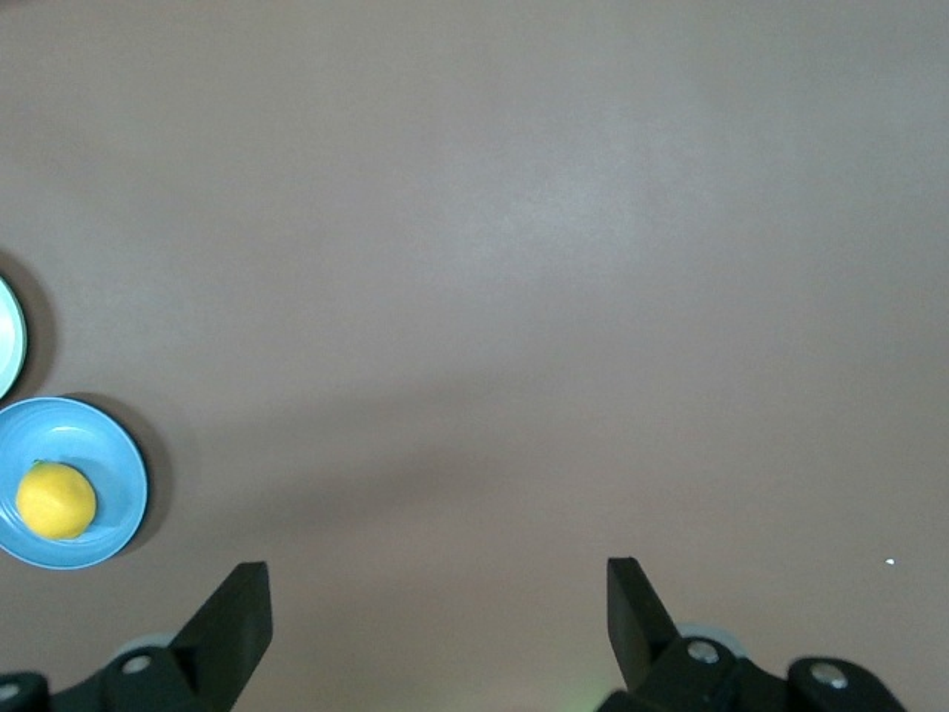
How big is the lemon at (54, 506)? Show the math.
Actual span ≈ 7.5 cm
Edges: (44, 537), (68, 467)
Apparent span = √((68 - 44)² + (537 - 467)²) = 74 px
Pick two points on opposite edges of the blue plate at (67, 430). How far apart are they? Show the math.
Actual span ≈ 19.6 cm
Edges: (73, 399), (73, 568)
Apparent span = 568 - 399 = 169 px
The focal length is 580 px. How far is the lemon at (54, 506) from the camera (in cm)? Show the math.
Distance = focal length × actual span / apparent span = 580 × 7.5 / 74 = 58.8 cm
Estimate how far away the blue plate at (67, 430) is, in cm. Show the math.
Distance = focal length × actual span / apparent span = 580 × 19.6 / 169 = 67.3 cm
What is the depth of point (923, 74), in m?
0.594
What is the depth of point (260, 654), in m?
0.140
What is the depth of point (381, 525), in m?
0.657
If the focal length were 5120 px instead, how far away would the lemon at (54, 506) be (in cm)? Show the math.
Distance = focal length × actual span / apparent span = 5120 × 7.5 / 74 = 518.9 cm
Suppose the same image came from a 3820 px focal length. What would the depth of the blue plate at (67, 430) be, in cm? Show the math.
Distance = focal length × actual span / apparent span = 3820 × 19.6 / 169 = 443.0 cm
